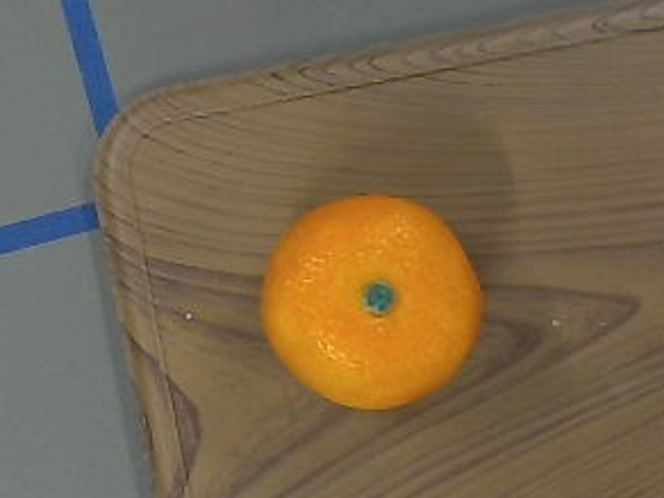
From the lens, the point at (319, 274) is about 13.2 in away.
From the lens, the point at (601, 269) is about 15.3 in away.
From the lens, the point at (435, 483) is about 15.0 in away.
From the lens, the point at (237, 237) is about 14.9 in away.
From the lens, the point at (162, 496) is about 14.9 in away.
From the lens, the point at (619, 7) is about 15.5 in away.
